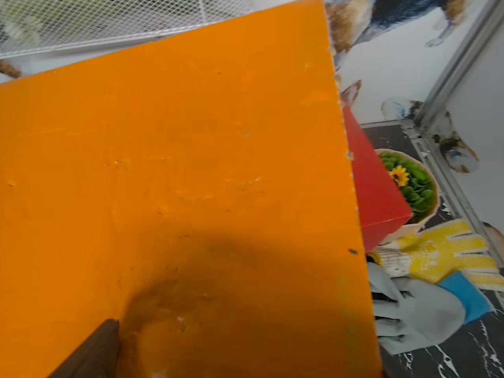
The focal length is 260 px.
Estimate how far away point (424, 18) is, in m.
0.478
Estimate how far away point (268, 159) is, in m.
0.098
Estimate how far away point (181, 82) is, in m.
0.121
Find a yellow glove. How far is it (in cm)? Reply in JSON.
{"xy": [447, 249], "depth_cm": 46.7}
